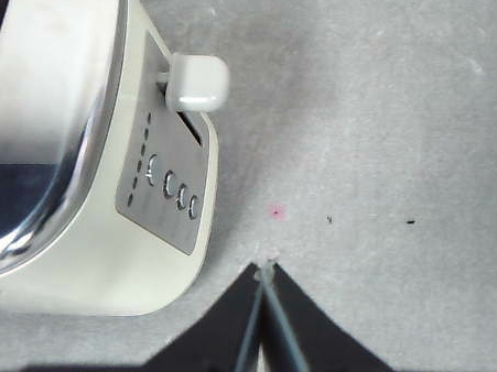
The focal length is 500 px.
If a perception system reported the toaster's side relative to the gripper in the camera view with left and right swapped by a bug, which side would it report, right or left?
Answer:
right
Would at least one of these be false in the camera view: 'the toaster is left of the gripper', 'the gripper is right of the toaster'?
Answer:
no
